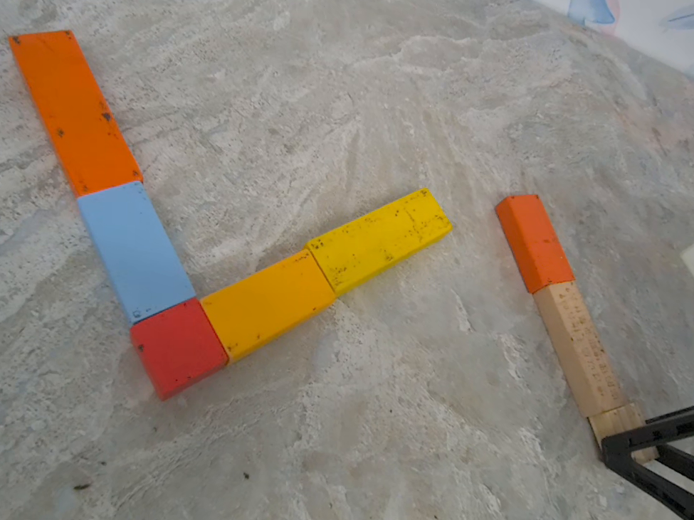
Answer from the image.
distance from camera to the point at 571,469, in meters?
Answer:
Depth: 0.263 metres.
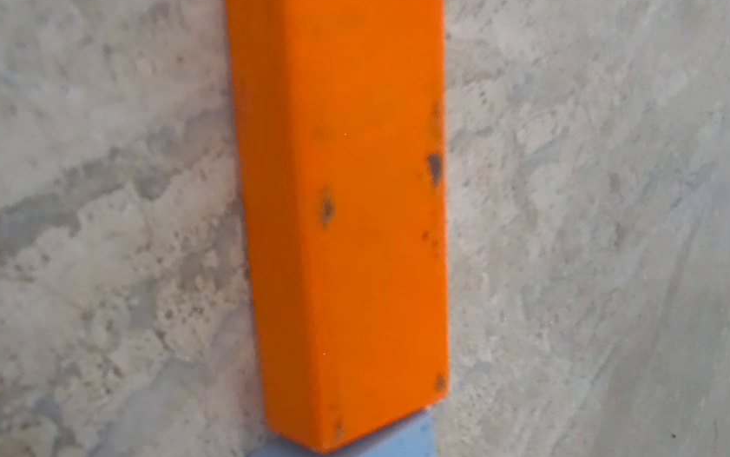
distance from camera to the point at 318,319, in meters?
Answer:
Depth: 0.079 metres.
